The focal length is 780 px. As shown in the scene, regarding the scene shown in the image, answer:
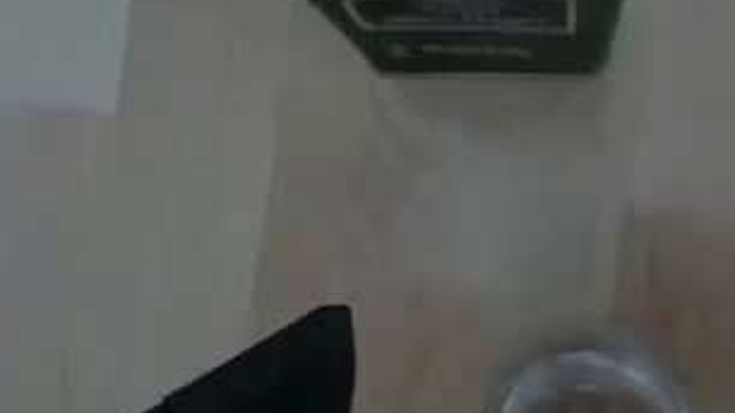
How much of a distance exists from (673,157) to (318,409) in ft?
0.40

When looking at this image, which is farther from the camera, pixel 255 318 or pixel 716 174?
pixel 255 318

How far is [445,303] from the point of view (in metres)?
0.19

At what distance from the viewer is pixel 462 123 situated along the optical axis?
19.2cm

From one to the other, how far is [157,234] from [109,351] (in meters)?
0.03

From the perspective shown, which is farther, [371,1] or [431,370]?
[431,370]

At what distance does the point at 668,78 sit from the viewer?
18.0 cm

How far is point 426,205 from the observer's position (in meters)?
0.19

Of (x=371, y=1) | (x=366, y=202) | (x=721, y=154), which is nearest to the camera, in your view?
(x=371, y=1)

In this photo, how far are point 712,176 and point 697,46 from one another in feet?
0.10

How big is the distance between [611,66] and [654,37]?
13 mm

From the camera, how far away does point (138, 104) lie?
0.21 m

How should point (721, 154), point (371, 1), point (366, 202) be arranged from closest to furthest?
point (371, 1), point (721, 154), point (366, 202)

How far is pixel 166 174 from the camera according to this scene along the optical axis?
0.694 feet

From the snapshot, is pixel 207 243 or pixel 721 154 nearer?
pixel 721 154

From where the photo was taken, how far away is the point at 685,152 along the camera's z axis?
0.584 feet

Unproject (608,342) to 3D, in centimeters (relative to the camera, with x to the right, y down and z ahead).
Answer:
(5.8, 3.3, 18.0)

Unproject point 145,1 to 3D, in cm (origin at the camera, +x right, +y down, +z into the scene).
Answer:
(-5.7, -5.4, 21.6)

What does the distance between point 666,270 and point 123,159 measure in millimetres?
141

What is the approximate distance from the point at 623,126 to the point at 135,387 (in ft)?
0.46

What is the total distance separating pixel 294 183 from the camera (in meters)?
0.20

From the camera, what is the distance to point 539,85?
0.617ft

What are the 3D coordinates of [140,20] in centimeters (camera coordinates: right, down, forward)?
(-5.8, -4.9, 21.6)
